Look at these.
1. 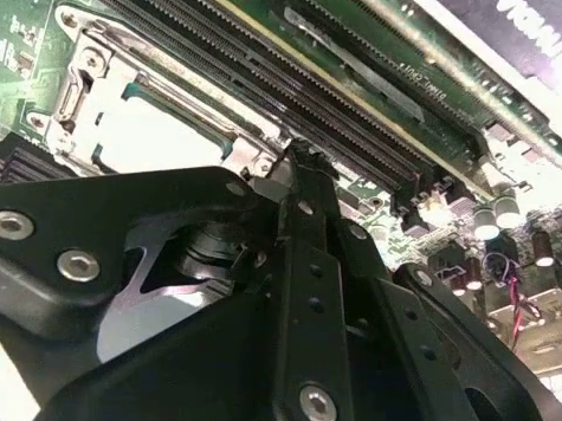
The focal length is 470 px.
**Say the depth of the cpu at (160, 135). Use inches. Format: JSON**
{"estimate_in": 6.6}

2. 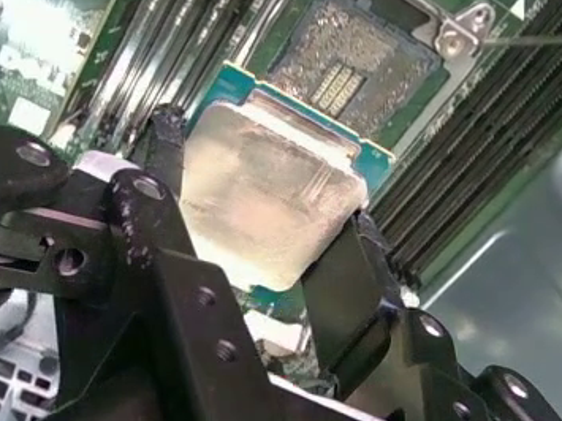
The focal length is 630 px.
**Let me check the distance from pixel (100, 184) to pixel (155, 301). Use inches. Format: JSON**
{"estimate_in": 1.6}

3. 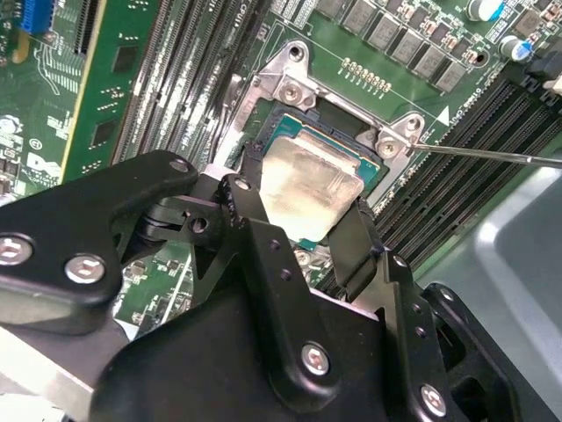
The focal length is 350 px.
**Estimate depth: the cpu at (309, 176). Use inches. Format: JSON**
{"estimate_in": 5.5}

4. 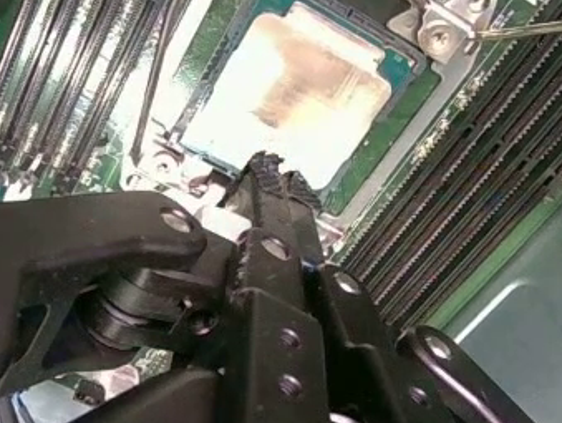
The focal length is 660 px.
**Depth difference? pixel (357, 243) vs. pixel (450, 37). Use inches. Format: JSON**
{"estimate_in": 1.5}

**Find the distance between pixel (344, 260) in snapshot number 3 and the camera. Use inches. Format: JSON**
{"estimate_in": 5.5}

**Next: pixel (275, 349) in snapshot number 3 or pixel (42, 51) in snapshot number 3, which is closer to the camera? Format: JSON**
{"estimate": "pixel (275, 349) in snapshot number 3"}

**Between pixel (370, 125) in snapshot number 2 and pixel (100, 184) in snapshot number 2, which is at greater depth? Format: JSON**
{"estimate": "pixel (370, 125) in snapshot number 2"}

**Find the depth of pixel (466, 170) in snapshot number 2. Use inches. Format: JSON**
{"estimate_in": 10.2}

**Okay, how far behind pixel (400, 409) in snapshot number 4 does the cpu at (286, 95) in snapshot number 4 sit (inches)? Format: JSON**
{"estimate_in": 3.7}

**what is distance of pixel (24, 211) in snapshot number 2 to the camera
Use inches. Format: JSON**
{"estimate_in": 3.7}

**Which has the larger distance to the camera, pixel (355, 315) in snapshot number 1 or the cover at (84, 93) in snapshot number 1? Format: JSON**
{"estimate": "cover at (84, 93) in snapshot number 1"}

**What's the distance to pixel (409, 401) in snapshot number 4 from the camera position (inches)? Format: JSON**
{"estimate_in": 3.7}

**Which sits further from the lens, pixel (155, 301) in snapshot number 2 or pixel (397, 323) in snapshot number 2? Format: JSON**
{"estimate": "pixel (397, 323) in snapshot number 2"}

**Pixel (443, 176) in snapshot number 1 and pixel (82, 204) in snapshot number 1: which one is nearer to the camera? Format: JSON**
{"estimate": "pixel (82, 204) in snapshot number 1"}

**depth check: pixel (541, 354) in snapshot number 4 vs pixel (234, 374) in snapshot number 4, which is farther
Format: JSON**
{"estimate": "pixel (541, 354) in snapshot number 4"}

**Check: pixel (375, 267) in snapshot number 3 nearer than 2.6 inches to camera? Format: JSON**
{"estimate": false}

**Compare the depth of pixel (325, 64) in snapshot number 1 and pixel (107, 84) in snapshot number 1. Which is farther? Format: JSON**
{"estimate": "pixel (107, 84) in snapshot number 1"}

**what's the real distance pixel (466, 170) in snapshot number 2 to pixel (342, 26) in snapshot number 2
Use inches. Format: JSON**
{"estimate_in": 3.1}

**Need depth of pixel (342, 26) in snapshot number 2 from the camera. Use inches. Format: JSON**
{"estimate_in": 8.7}

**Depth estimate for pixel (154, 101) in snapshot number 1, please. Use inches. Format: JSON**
{"estimate_in": 6.3}

